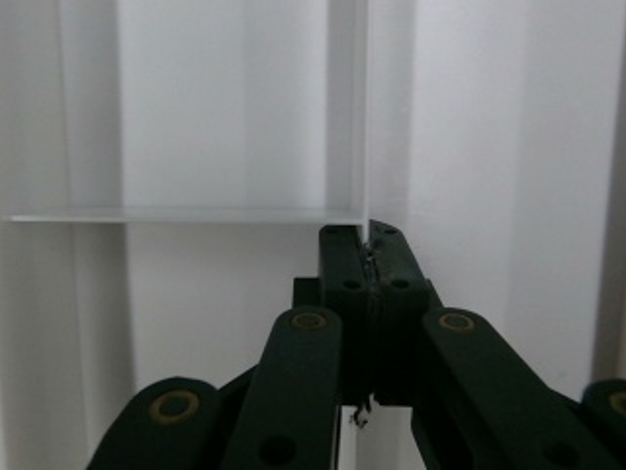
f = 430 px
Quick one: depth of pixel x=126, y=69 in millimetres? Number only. 175
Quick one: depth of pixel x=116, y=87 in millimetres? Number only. 176
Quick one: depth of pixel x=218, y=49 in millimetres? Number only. 176
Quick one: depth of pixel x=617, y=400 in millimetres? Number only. 58
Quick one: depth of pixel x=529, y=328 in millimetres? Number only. 180
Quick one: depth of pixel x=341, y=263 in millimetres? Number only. 95
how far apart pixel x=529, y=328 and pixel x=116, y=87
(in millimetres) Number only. 201
